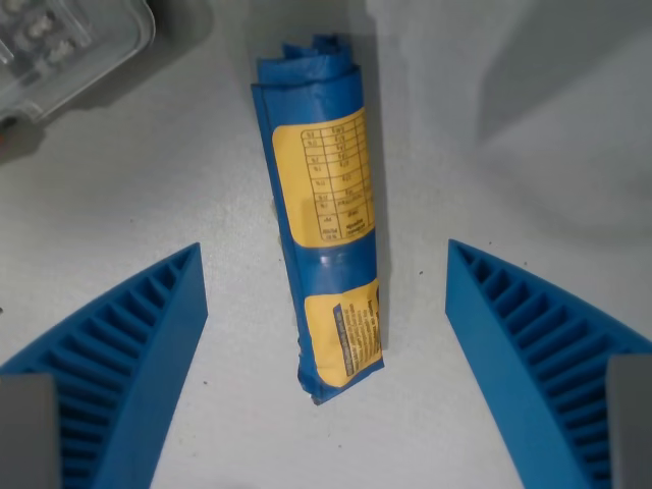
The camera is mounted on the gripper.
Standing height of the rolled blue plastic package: 2.9 cm.
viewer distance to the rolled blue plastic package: 21.4 cm.
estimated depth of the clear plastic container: 20.9 cm.
